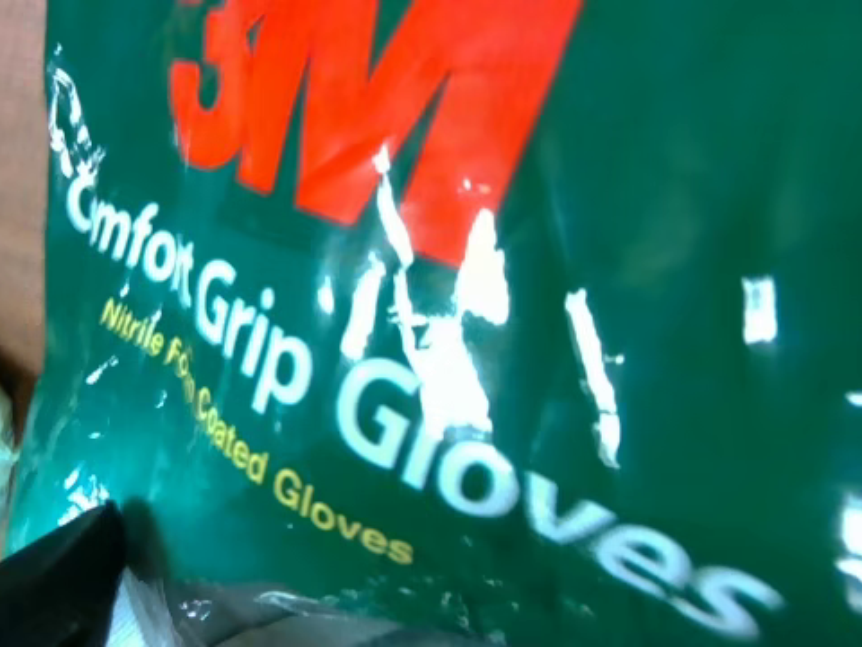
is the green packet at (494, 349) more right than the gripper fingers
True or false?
True
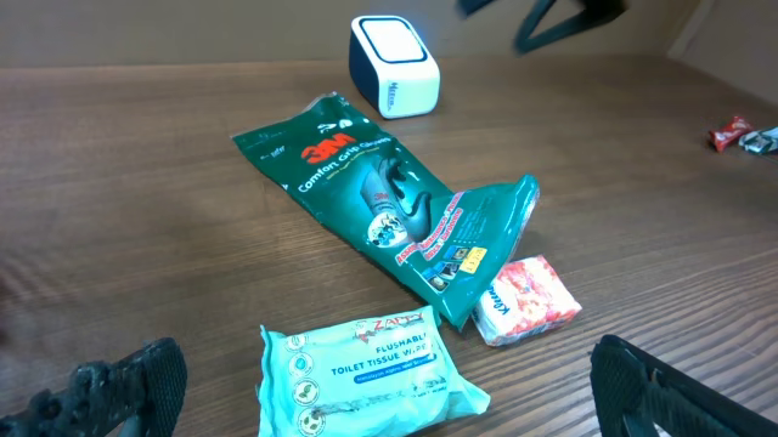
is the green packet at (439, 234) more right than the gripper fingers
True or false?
True
